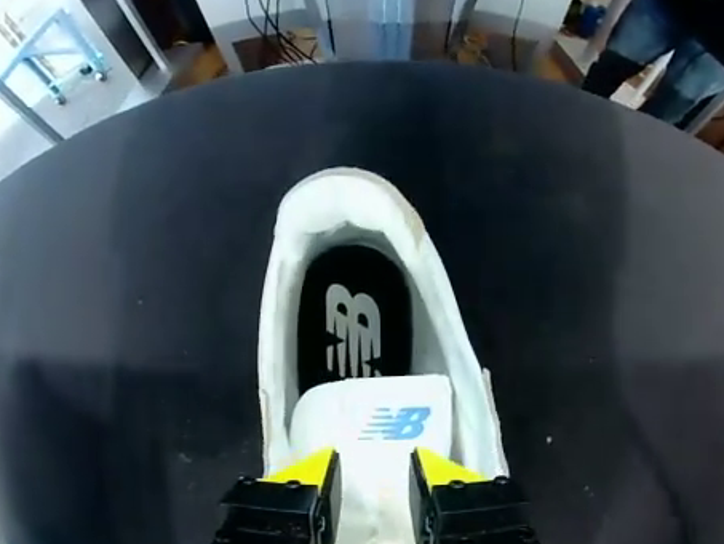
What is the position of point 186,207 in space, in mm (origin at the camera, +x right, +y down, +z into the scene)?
(-148, -59, 256)

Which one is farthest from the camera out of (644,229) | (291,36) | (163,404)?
(291,36)

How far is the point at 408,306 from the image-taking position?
0.174m

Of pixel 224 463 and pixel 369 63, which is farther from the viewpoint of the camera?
pixel 369 63

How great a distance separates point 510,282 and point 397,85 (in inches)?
8.09

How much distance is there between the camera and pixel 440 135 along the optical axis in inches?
10.26

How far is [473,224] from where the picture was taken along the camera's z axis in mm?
233

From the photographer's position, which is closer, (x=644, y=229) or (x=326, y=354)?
(x=326, y=354)

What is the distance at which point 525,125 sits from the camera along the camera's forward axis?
26.3 cm

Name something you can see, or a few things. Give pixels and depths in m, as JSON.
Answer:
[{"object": "black insole", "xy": [350, 330], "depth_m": 0.173}, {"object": "white shoe tongue", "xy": [376, 426], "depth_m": 0.110}]

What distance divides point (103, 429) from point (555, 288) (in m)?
0.380

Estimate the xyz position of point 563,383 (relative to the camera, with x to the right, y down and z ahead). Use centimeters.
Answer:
(13.9, 7.2, 19.4)

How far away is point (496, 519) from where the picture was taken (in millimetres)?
62

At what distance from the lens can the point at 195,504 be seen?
18.1cm

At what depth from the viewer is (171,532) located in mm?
173

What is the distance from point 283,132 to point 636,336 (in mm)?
337

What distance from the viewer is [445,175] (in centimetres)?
24.8

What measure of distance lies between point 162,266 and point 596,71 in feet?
4.562
